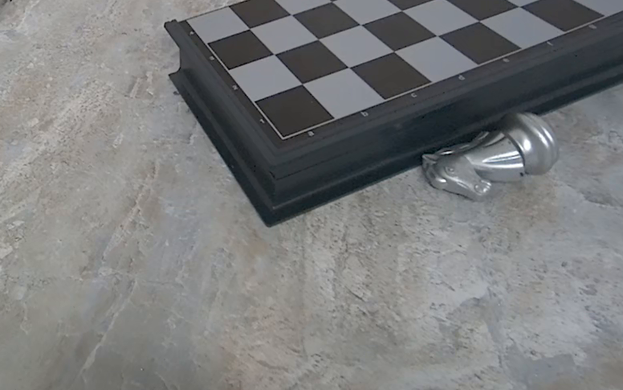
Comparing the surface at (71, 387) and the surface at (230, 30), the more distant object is the surface at (230, 30).
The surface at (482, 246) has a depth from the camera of eleven inches.
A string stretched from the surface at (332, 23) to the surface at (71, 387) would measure nine inches.
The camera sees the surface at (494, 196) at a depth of twelve inches.
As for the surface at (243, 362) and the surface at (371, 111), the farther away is the surface at (371, 111).
